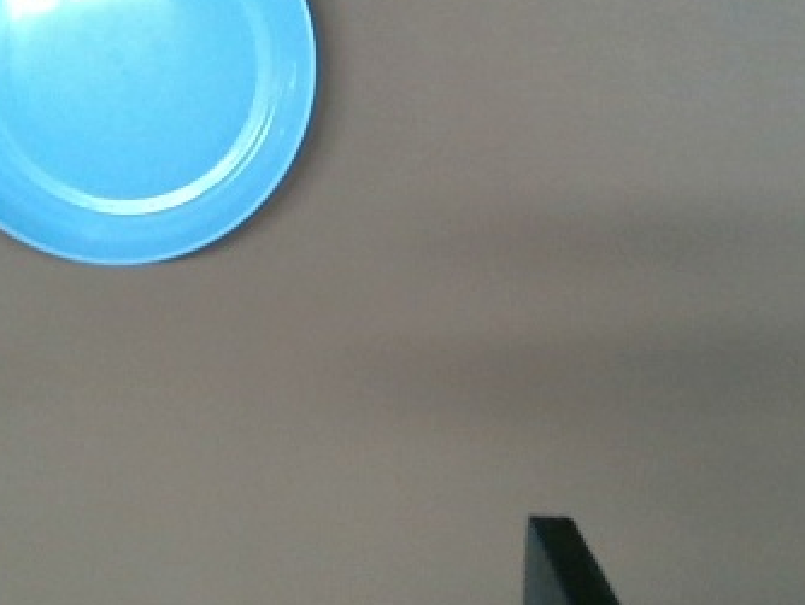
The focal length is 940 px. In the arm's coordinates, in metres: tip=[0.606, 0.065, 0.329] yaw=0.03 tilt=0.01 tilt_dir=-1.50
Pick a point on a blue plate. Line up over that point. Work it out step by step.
Blue plate: pixel (114, 44)
Spot straight below the gripper: (294, 231)
Offset right in the picture ≈ -0.090 m
Offset up in the picture ≈ 0.098 m
Picture right, in the arm's axes = (cos(yaw), sin(yaw)) = (cos(0.03), sin(0.03)) = (1.000, 0.030)
Picture up, in the arm's axes = (-sin(yaw), cos(yaw)) = (-0.030, 1.000)
Move = offset right × picture right + offset up × picture up = -0.090 × (1.000, 0.030) + 0.098 × (-0.030, 1.000) = (-0.093, 0.095) m
New position = tip + move = (0.606, 0.065) + (-0.093, 0.095) = (0.513, 0.160) m
Length of the move = √((-0.093)² + 0.095²) = 0.133 m
Lined up already (within 0.02 m)? 0.133 ≥ 0.02, so no
